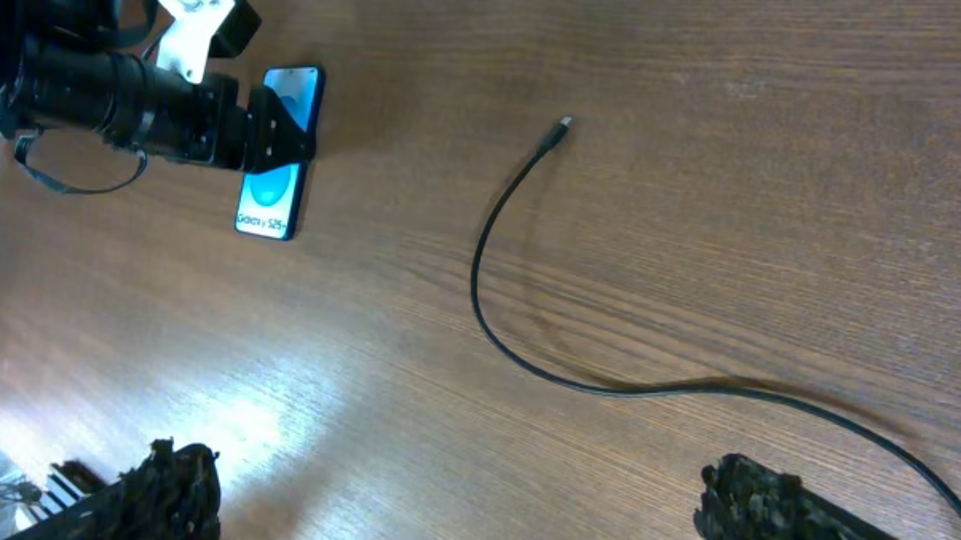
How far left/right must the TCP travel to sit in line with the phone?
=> left: 18.2 cm
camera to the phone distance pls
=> 47.4 cm
